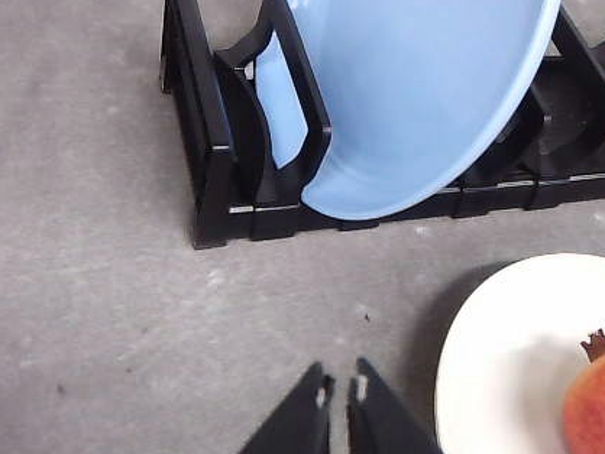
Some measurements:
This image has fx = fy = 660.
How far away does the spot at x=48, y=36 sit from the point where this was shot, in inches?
15.8 in
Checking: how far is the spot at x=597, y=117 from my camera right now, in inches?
14.8 in
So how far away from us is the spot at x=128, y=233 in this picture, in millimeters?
340 mm
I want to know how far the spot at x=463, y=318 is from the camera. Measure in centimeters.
32.9 cm
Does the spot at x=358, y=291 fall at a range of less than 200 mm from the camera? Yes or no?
no
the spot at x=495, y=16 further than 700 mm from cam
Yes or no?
no
